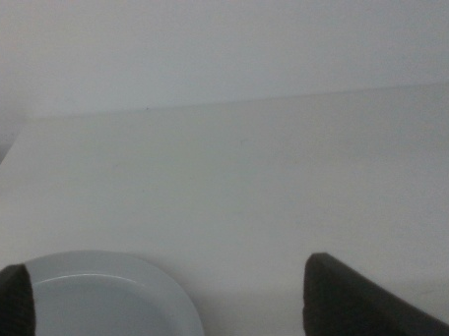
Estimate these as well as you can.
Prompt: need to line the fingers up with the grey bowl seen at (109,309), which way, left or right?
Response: left

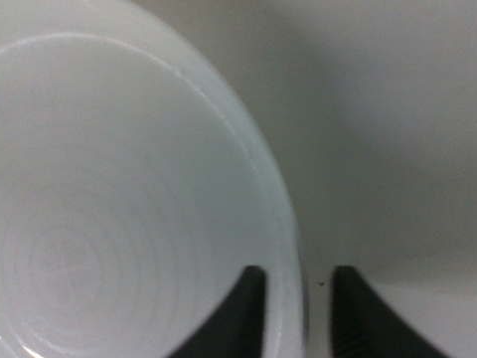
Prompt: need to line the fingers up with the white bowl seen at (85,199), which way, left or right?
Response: left

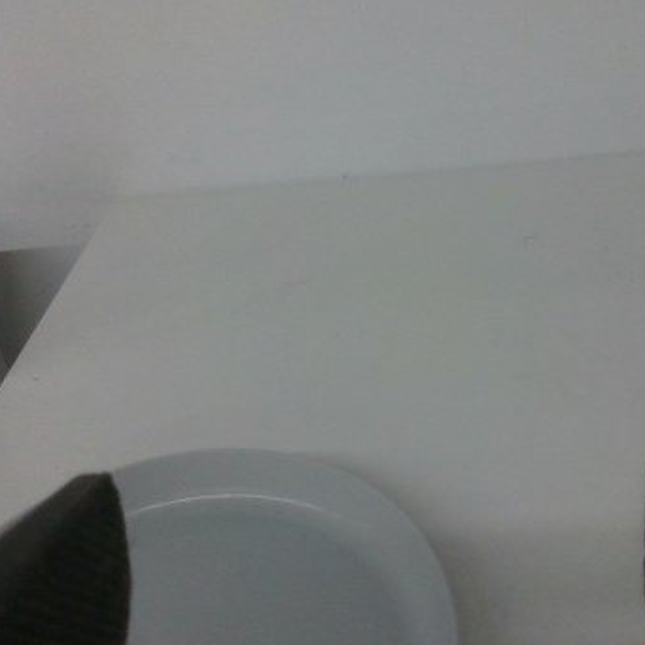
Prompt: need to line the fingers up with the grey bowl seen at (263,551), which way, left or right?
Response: left

